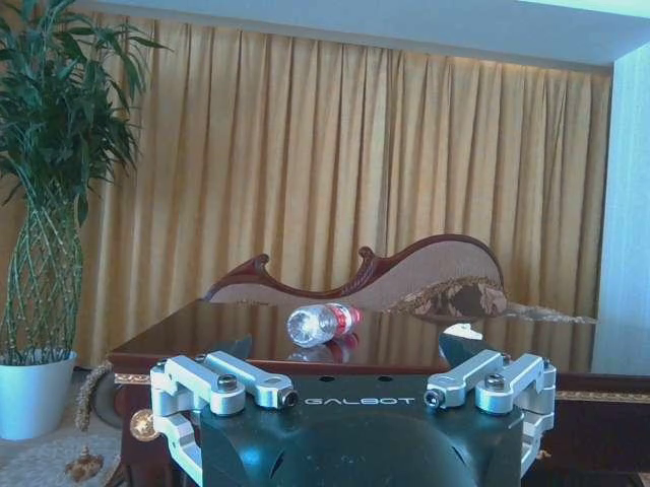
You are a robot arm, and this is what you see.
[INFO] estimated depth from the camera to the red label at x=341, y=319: 67.2 cm.
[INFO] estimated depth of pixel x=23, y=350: 193.5 cm.
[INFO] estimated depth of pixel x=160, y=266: 264.4 cm.
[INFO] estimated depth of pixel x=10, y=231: 251.9 cm.
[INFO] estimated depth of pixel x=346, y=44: 274.3 cm.
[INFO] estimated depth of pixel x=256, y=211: 270.0 cm.
